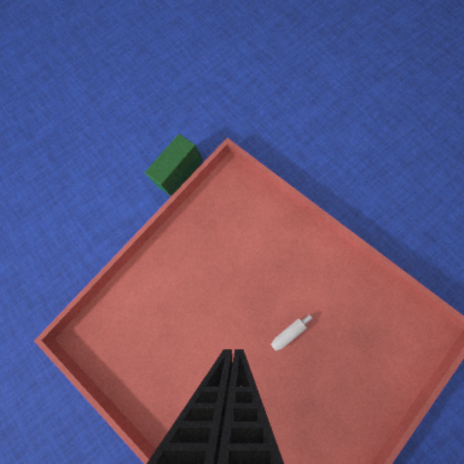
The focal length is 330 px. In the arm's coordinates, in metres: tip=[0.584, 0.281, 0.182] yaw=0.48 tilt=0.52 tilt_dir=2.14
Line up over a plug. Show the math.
Plug: pixel (290, 332)
Going straight down, the gripper lands at: (262, 335)
Error right in the image ≈ 0.027 m
Error up in the image ≈ 0.003 m
Image right, in the arm's axes = (cos(yaw), sin(yaw)) = (cos(0.48), sin(0.48)) = (0.887, 0.462)
Image up, in the arm's axes = (-sin(yaw), cos(yaw)) = (-0.462, 0.887)
Move = error right · image right + error up · image up = 0.027 · (0.887, 0.462) + 0.003 · (-0.462, 0.887) = (0.023, 0.015) m
Goal = tip + move = (0.584, 0.281) + (0.023, 0.015) = (0.607, 0.296) m
Length of the move = √(0.023² + 0.015²) = 0.027 m
Lined up already (within 0.02 m)? 0.027 ≥ 0.02, so no
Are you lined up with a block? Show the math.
Block: pixel (174, 164)
Going straight down, the gripper lands at: (262, 335)
Error right in the image ≈ -0.089 m
Error up in the image ≈ 0.169 m
Image right, in the arm's axes = (cos(yaw), sin(yaw)) = (cos(0.48), sin(0.48)) = (0.887, 0.462)
Image up, in the arm's axes = (-sin(yaw), cos(yaw)) = (-0.462, 0.887)
Move = error right · image right + error up · image up = -0.089 · (0.887, 0.462) + 0.169 · (-0.462, 0.887) = (-0.157, 0.109) m
Goal = tip + move = (0.584, 0.281) + (-0.157, 0.109) = (0.427, 0.390) m
Length of the move = √((-0.157)² + 0.109²) = 0.191 m
Lined up (within 0.02 m)? 0.191 ≥ 0.02, so no
